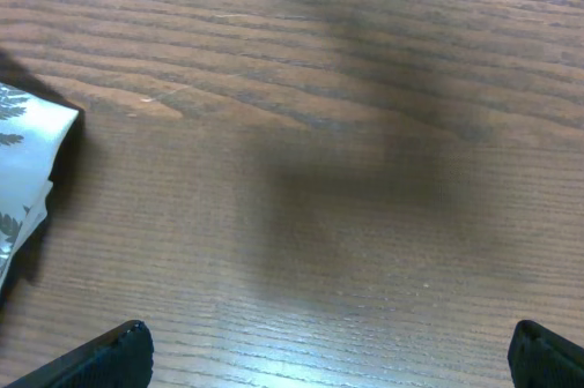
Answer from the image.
1. how to center the jaws on the leaf-print cloth at x=9, y=126? left or right, up or down, how much
16.2 cm to the left, then 2.6 cm up
2. The leaf-print cloth at x=9, y=126: how far in front of the fingers, along the direction the hand points?
12.0 cm
